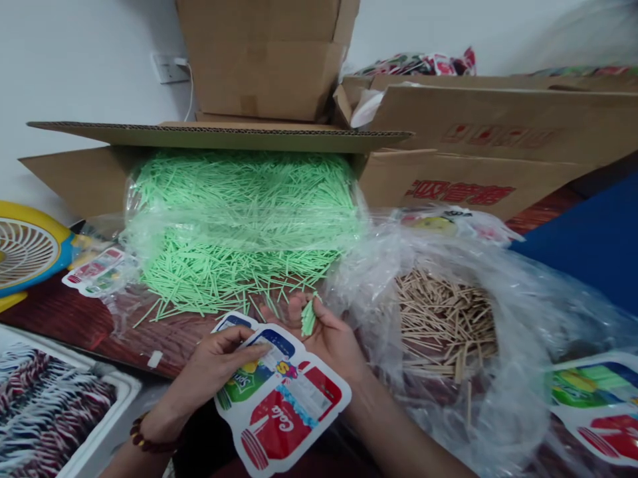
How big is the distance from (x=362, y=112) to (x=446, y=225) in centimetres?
40.0

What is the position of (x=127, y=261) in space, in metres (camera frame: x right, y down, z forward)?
(-0.433, 0.070, 0.386)

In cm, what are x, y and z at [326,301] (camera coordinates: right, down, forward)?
(1.1, 16.5, 42.6)

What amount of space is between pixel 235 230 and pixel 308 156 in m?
0.292

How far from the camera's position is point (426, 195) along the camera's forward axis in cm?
66.9

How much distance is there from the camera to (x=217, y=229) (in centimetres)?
43.3

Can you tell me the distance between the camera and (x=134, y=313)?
0.338 m

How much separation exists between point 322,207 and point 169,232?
1.171 feet

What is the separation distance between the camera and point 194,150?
0.454 m

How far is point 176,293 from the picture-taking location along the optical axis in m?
0.374

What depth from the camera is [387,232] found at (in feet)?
1.349

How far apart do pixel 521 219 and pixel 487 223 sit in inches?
15.34

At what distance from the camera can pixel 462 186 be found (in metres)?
0.639

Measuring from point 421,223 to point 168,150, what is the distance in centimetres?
69.4

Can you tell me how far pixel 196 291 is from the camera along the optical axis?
0.392m

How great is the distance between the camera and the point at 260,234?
418 millimetres

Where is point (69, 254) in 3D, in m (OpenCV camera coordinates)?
(-0.551, 0.045, 0.345)

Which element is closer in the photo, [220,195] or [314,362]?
[314,362]

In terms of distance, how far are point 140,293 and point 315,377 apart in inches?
14.73

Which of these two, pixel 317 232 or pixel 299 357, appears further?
pixel 317 232

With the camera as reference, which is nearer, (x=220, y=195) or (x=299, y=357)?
(x=299, y=357)
